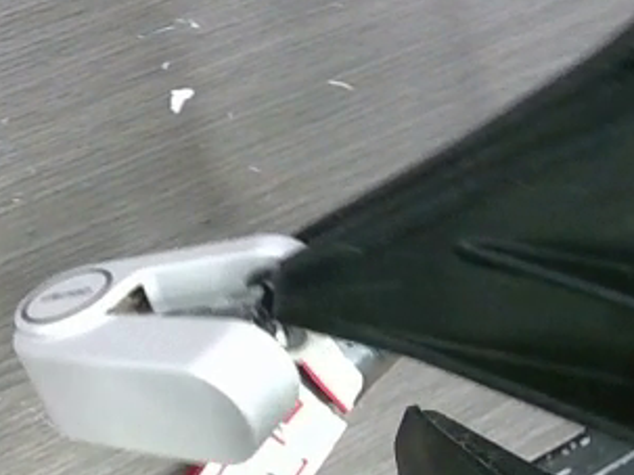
the point at 243,365 depth from viewpoint = 5 in.
the point at 358,164 depth from viewpoint = 13 in.
the point at 319,47 depth from viewpoint = 13 in.
the point at 220,164 depth from viewpoint = 12 in.
the point at 386,323 depth from viewpoint = 6 in.
the point at 568,15 depth from viewpoint = 15 in.
